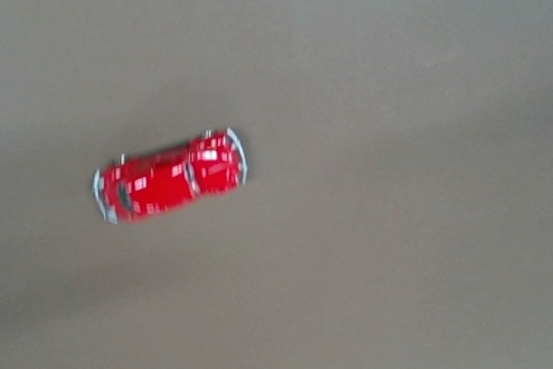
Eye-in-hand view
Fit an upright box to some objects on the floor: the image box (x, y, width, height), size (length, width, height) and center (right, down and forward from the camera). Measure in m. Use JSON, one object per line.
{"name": "red toy car", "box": [92, 129, 155, 95], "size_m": [0.119, 0.046, 0.027], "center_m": [-0.082, -0.006, 0.431]}

